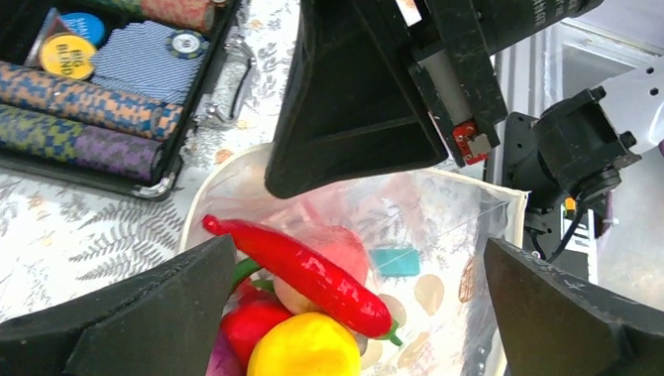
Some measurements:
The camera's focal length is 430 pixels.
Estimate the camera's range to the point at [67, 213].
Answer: 40.8 cm
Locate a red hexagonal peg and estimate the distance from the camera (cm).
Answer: no red hexagonal peg in this image
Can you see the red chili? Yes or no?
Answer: yes
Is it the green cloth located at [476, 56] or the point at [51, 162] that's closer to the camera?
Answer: no green cloth in this image
